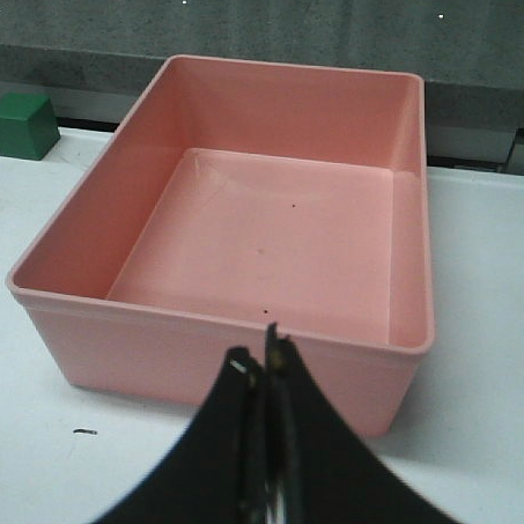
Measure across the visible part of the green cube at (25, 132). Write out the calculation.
Actual span: about 7.2 cm
Opposite edges: (12, 93), (34, 159)
Span in the image = sqrt((34 - 12)^2 + (159 - 93)^2) = 70 px
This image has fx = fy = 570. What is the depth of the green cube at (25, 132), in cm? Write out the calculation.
Depth = focal length * actual span / span in the image = 570 * 7.2 / 70 = 58.6 cm
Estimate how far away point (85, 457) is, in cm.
35.6
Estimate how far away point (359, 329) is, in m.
0.425
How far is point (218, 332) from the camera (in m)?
0.311
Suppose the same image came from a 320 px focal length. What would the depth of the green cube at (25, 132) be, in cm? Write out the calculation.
Depth = focal length * actual span / span in the image = 320 * 7.2 / 70 = 32.9 cm
